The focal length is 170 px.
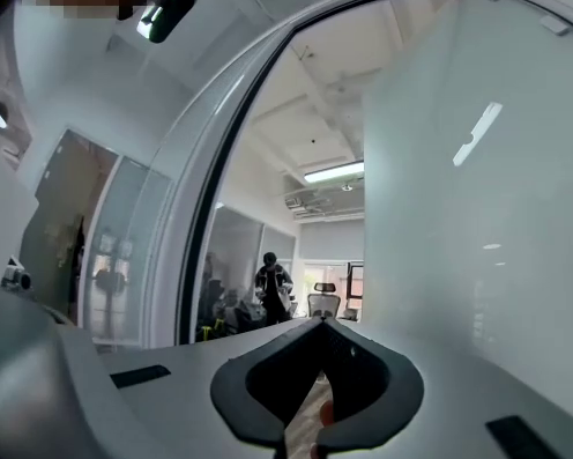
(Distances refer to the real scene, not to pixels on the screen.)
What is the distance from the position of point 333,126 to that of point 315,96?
537 mm

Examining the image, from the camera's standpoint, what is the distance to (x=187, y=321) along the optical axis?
26.8cm

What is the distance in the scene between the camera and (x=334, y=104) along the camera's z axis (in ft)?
6.707

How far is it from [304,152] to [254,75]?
2.955m

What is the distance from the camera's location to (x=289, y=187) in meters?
4.420

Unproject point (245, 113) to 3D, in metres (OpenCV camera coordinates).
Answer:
(-0.108, -0.280, 0.388)

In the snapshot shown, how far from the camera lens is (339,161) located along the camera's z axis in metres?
3.162

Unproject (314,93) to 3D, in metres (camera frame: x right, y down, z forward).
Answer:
(0.295, -1.725, 1.872)

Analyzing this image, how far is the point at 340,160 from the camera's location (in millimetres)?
3135

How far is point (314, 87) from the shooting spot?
5.879ft

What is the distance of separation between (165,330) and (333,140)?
314.4cm

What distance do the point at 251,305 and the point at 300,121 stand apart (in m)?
2.836

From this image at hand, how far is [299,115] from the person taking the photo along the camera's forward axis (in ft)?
7.781

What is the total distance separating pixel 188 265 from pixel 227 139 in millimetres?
269

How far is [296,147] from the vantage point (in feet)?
10.110

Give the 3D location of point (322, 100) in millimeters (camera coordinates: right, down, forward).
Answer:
(412, -1683, 1938)

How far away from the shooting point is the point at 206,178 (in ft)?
1.081
